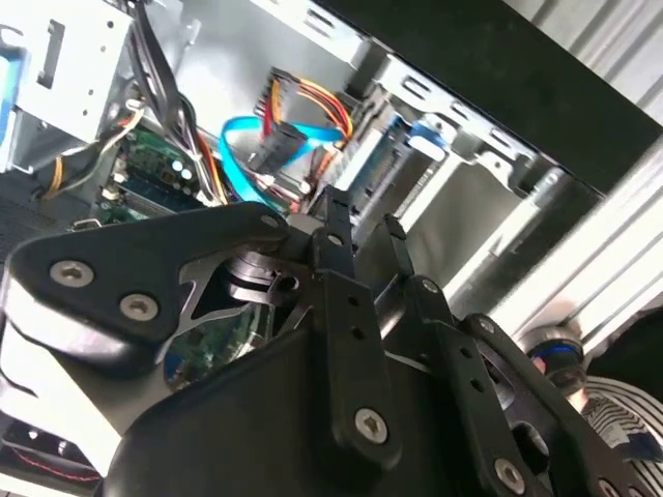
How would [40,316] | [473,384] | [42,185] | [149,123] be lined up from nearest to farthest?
[40,316] < [473,384] < [149,123] < [42,185]

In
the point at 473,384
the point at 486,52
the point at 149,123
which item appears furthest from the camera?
the point at 149,123

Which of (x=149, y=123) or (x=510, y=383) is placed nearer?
(x=510, y=383)

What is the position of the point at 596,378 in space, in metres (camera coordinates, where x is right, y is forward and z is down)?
(0.484, 0.738, 0.240)

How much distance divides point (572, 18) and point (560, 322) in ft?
1.004

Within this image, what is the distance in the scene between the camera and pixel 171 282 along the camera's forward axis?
7.7 cm

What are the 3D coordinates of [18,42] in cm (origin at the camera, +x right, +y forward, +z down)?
(-12.9, 16.8, -8.4)

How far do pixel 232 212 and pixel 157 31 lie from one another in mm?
211

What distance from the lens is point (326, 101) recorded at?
0.232 metres

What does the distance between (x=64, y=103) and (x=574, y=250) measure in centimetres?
43.3

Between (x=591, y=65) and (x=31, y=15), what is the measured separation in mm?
369

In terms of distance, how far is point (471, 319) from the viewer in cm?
11.7

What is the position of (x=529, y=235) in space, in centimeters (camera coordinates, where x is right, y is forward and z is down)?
(9.8, 20.0, -0.5)

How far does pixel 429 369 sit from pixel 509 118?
0.126 metres

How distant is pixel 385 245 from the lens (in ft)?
0.454

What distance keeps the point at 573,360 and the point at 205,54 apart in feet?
1.529

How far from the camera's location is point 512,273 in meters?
0.211

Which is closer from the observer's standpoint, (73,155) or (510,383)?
(510,383)

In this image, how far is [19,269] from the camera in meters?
0.064

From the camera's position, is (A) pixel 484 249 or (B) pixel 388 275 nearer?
(B) pixel 388 275

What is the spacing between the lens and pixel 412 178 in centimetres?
20.7

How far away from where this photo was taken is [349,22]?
15.6cm

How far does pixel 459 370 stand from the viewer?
8.5 centimetres
